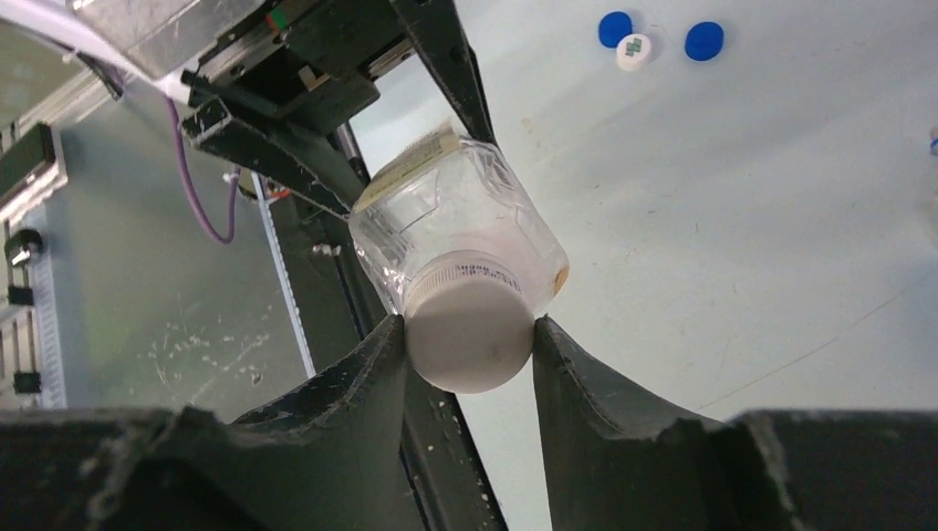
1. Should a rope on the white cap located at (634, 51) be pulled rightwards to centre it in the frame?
No
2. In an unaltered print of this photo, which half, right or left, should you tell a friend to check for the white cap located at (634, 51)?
Right
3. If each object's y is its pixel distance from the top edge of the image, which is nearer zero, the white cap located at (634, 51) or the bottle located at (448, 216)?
The white cap
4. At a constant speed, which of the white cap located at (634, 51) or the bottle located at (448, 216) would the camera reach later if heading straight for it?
The white cap
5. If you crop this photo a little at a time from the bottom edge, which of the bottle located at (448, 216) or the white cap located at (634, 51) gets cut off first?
The bottle
